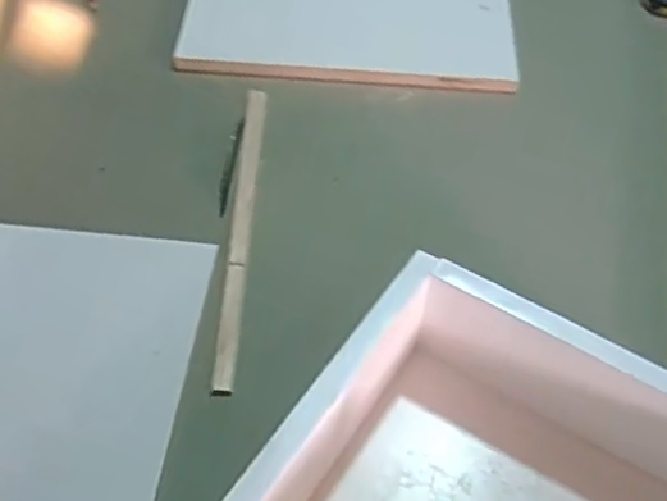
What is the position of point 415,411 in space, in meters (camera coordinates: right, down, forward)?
(0.071, 0.137, 0.721)

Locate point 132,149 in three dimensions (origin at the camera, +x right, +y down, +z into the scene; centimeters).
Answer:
(-22.4, -11.4, 96.4)

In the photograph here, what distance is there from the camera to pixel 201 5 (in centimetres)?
108.4

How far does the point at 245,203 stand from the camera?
890mm

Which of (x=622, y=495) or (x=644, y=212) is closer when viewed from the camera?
(x=622, y=495)

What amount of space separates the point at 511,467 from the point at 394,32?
61.5 cm

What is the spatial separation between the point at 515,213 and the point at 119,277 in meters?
0.424

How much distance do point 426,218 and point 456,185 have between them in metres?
0.054

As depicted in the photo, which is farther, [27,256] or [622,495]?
[27,256]

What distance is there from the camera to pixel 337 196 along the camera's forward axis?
0.947 metres

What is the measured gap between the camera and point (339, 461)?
0.698 meters

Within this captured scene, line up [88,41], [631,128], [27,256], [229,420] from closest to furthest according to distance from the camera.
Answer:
[229,420] → [27,256] → [631,128] → [88,41]

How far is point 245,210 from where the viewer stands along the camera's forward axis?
0.882 m

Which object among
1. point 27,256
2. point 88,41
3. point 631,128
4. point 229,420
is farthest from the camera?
point 88,41

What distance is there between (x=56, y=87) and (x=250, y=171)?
0.275m

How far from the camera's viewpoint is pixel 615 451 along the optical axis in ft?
2.461

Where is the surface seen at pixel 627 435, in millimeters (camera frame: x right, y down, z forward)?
(264, 165, 745)

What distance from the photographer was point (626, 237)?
880mm

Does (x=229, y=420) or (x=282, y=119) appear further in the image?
(x=282, y=119)

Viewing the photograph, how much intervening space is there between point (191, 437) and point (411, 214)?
363 mm

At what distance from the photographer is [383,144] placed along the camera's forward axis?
97.4cm

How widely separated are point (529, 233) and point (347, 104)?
26.3 centimetres

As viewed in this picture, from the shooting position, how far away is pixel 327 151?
0.968m
